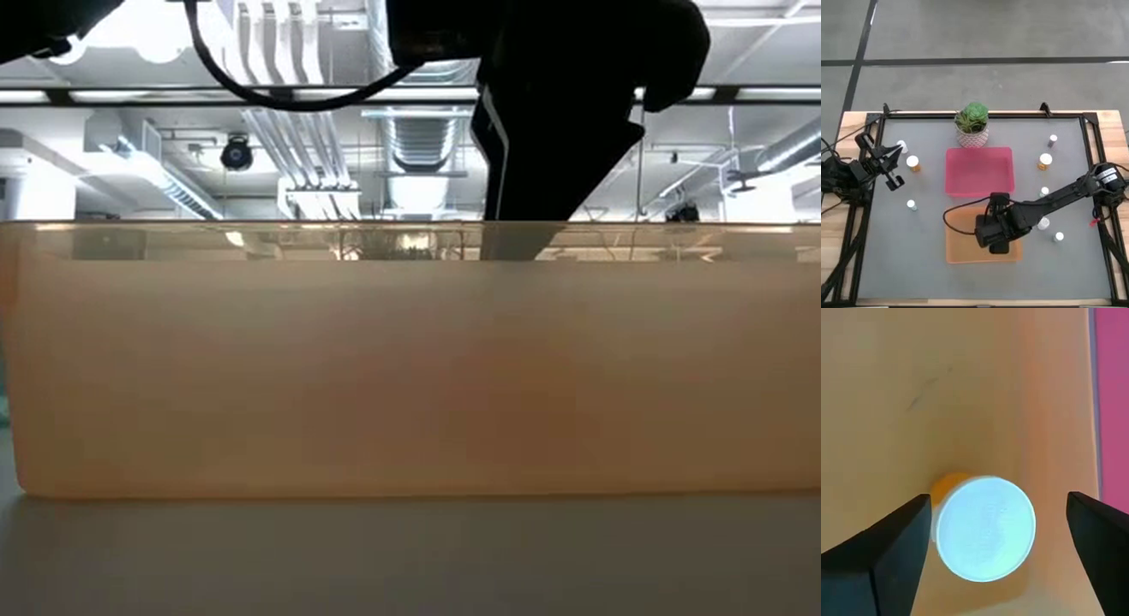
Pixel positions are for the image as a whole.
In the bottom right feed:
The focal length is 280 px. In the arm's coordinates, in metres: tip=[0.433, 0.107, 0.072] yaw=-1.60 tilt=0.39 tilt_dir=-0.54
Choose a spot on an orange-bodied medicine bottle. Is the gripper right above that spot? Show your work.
Orange-bodied medicine bottle: pixel (984, 528)
Where the gripper would land: (997, 501)
Error right in the picture ≈ -0.006 m
Error up in the picture ≈ -0.012 m
Picture right, in the arm's axes = (cos(yaw), sin(yaw)) = (cos(-1.60), sin(-1.60)) = (-0.029, -1.000)
Picture up, in the arm's axes = (-sin(yaw), cos(yaw)) = (1.000, -0.029)
Move = error right * picture right + error up * picture up = -0.006 * (-0.029, -1.000) + (-0.012) * (1.000, -0.029) = (-0.012, 0.006) m
New position = tip + move = (0.433, 0.107) + (-0.012, 0.006) = (0.421, 0.113) m
Length of the move = sqrt((-0.012)^2 + 0.006^2) = 0.013 m
Lined up (within 0.02 m)? 0.013 < 0.02, so yes
